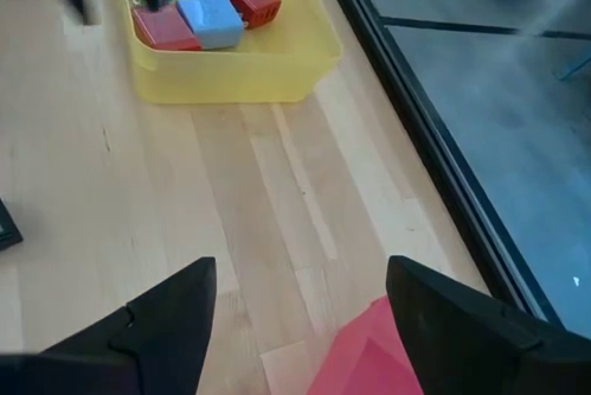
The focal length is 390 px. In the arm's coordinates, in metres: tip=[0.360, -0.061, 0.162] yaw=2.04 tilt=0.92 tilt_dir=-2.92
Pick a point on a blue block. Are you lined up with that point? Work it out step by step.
Blue block: at (213, 19)
Going straight down, the gripper lands at: (204, 361)
Error right in the image: about -0.025 m, ignoring height (the point only appears right of the landing spot because of the viewpoint)
Error up in the image: about 0.300 m
Image right, in the arm's axes = (cos(yaw), sin(yaw)) = (cos(2.04), sin(2.04)) = (-0.452, 0.892)
Image up, in the arm's axes = (-sin(yaw), cos(yaw)) = (-0.892, -0.452)
Move = error right * image right + error up * image up = -0.025 * (-0.452, 0.892) + 0.300 * (-0.892, -0.452) = (-0.256, -0.158) m
Target = tip + move = (0.360, -0.061) + (-0.256, -0.158) = (0.104, -0.219) m
Distance to move = sqrt((-0.256)^2 + (-0.158)^2) = 0.301 m
Lined up (within 0.02 m)? 0.301 >= 0.02, so no
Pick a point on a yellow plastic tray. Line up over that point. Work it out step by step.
Yellow plastic tray: at (270, 69)
Going straight down, the gripper lands at: (204, 361)
Error right in the image: about 0.027 m
Error up in the image: about 0.231 m
Image right, in the arm's axes = (cos(yaw), sin(yaw)) = (cos(2.04), sin(2.04)) = (-0.452, 0.892)
Image up, in the arm's axes = (-sin(yaw), cos(yaw)) = (-0.892, -0.452)
Move = error right * image right + error up * image up = 0.027 * (-0.452, 0.892) + 0.231 * (-0.892, -0.452) = (-0.218, -0.080) m
Target = tip + move = (0.360, -0.061) + (-0.218, -0.080) = (0.142, -0.141) m
Distance to move = sqrt((-0.218)^2 + (-0.080)^2) = 0.232 m
Lined up before the move (within 0.02 m)? 0.232 >= 0.02, so no
